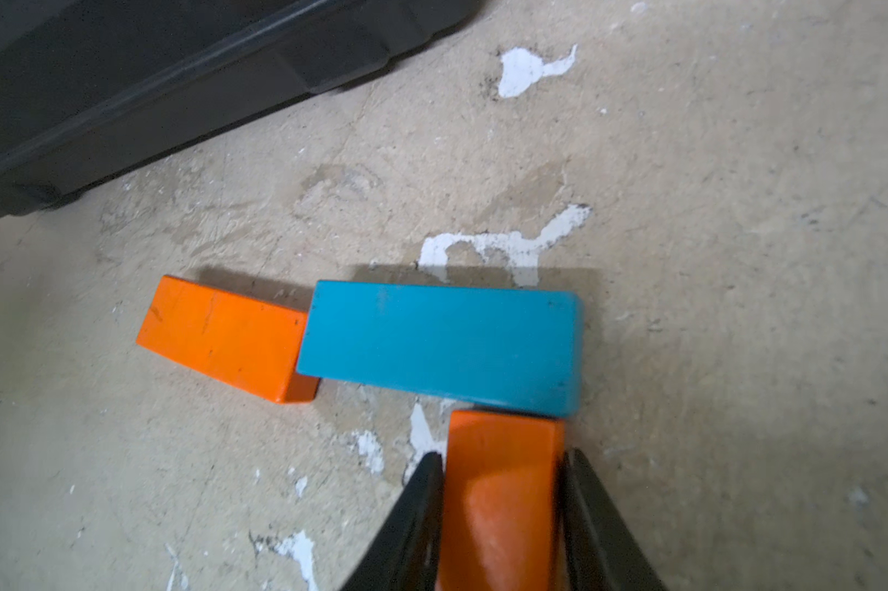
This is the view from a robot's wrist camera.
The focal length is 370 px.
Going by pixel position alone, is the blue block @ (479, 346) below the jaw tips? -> No.
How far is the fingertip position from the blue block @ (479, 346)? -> Straight-line range from the fingertips to the blue block @ (479, 346): 3.1 cm.
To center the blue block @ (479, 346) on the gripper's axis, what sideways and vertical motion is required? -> In the gripper's frame, pointing the fingers straight at the blue block @ (479, 346) calls for a shift of 0.6 cm left and 2.4 cm up.
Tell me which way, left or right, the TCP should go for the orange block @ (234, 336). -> Horizontally, the orange block @ (234, 336) is offset from the gripper to the left.
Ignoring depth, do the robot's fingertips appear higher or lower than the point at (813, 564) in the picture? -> In the picture, the robot's fingertips appear higher than the point at (813, 564).
